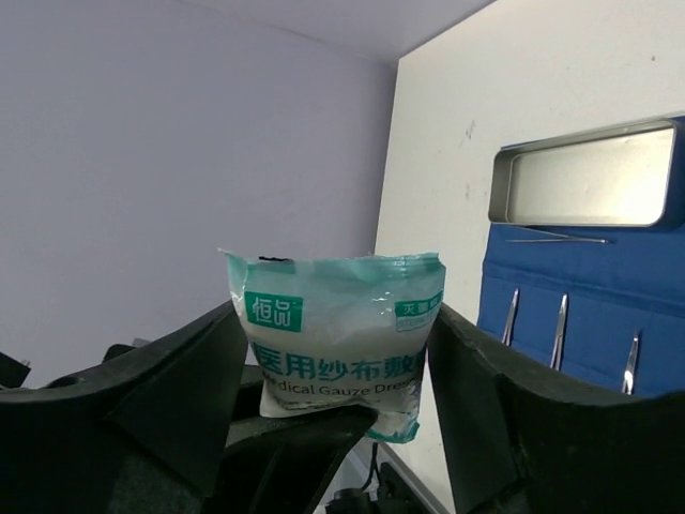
The picture puts the packet at column 337, row 332 at a depth of 0.108 metres.
The spot at pixel column 66, row 273 and the spot at pixel column 581, row 296 differ in depth, and the closer of them is the spot at pixel column 581, row 296.
The picture puts the spot at pixel column 653, row 107 at a depth of 0.367 metres.
Of the spot at pixel column 482, row 214 and the spot at pixel column 569, row 324, nearest the camera position is the spot at pixel column 569, row 324.
Between the spot at pixel column 202, row 32 and the packet at column 337, row 332, the distance is 0.775 metres.
The z-distance from the camera to the spot at pixel column 202, row 32 is 0.720 metres.
